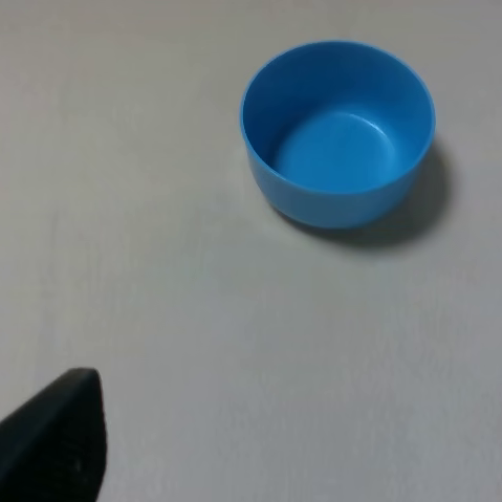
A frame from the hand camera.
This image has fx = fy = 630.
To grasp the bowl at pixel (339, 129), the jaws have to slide right.
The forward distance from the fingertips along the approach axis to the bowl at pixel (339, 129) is 33.0 centimeters.
